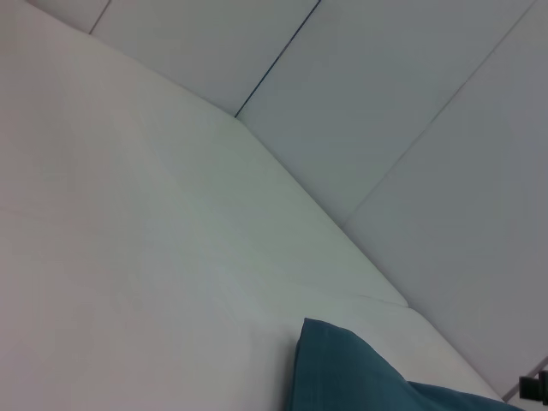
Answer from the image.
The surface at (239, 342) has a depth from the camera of 15.4 inches.
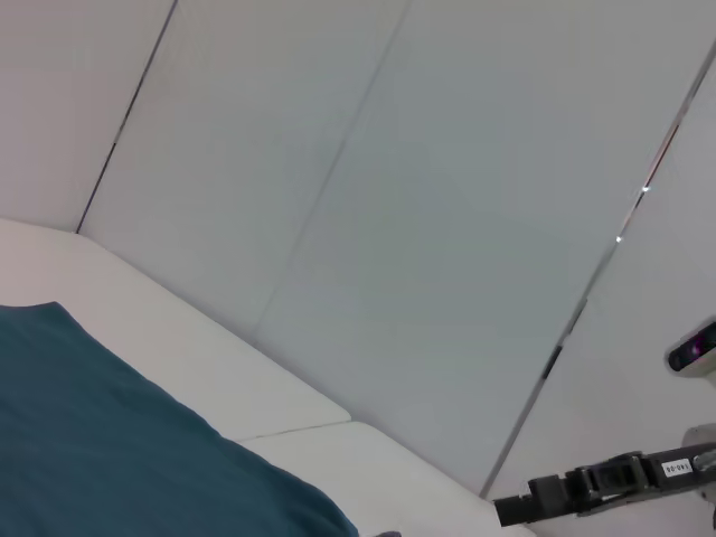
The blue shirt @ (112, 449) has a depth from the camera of 21.0 inches.
